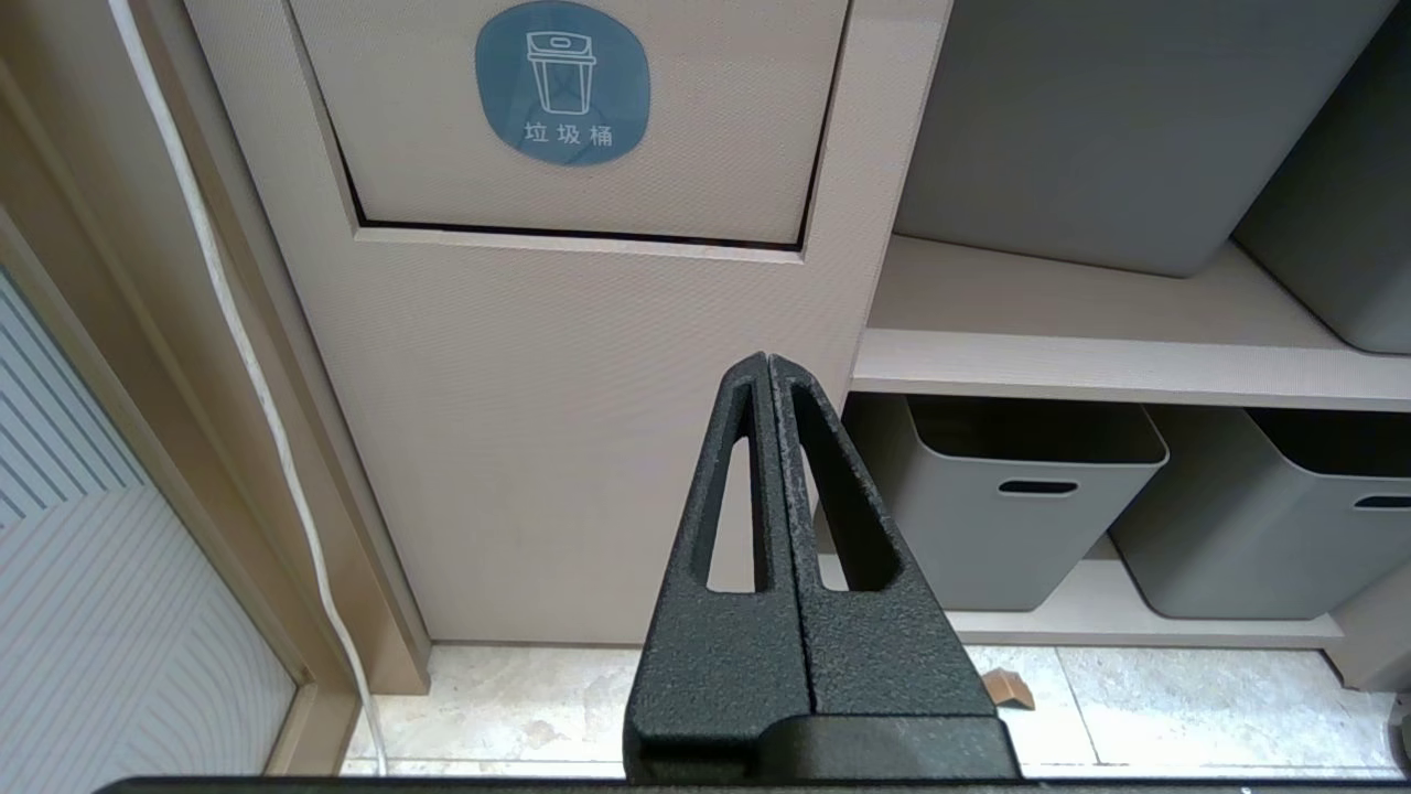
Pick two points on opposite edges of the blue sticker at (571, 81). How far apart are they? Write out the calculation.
Physical size ≈ 10.0 cm
Endpoints: (479, 90), (648, 75)
Size in pixels = sqrt((648 - 479)^2 + (90 - 75)^2) = 170 px
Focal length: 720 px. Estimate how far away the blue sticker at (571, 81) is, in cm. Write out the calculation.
Distance from the camera = focal length * physical size / size in pixels = 720 * 10.0 / 170 = 42.4 cm
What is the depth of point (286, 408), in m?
0.528
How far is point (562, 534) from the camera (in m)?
0.724
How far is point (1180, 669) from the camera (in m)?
0.897
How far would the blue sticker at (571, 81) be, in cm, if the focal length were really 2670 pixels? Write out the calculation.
Distance from the camera = focal length * physical size / size in pixels = 2670 * 10.0 / 170 = 157.1 cm
